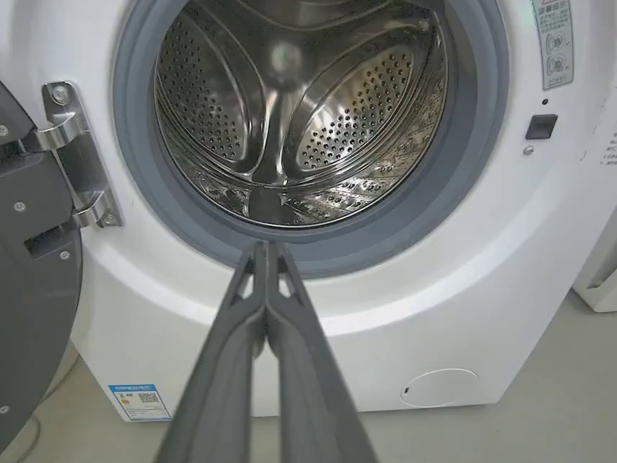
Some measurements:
Give me the range from the camera to the spot at pixel 149,368.
a) 198.5 centimeters
b) 45.6 centimeters
c) 95.2 centimeters
b)
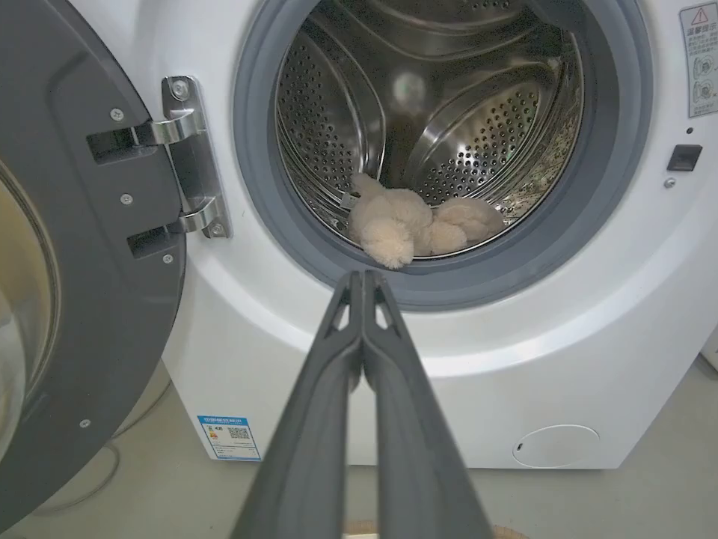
Give me the range from the camera to the spot at pixel 247,156.
a) 31.3 centimeters
b) 107.9 centimeters
c) 16.9 centimeters
d) 58.1 centimeters
a)
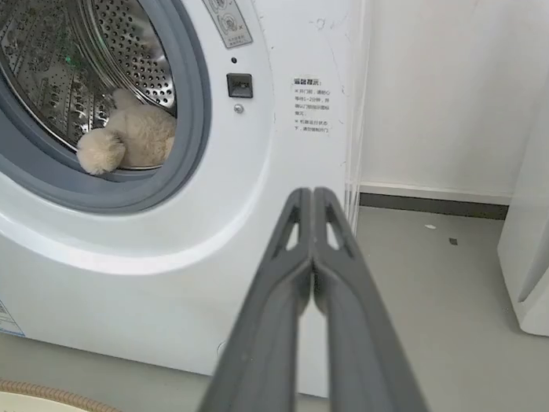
Give me the range from the camera to the spot at pixel 121,267.
a) 27.1 centimeters
b) 51.3 centimeters
b)
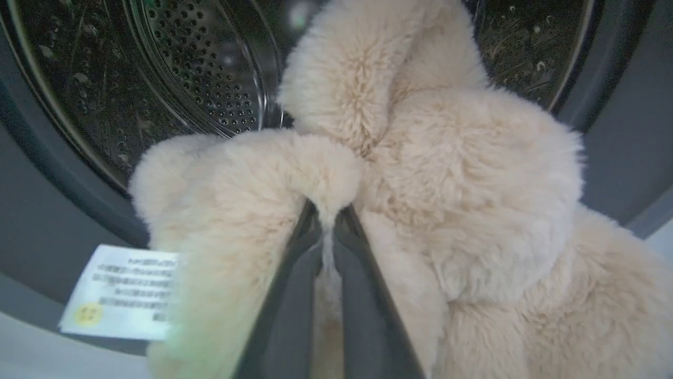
Give me the range from the camera to the spot at pixel 42,207.
a) 53.9 centimeters
b) 117.3 centimeters
c) 11.4 centimeters
d) 24.8 centimeters
c)
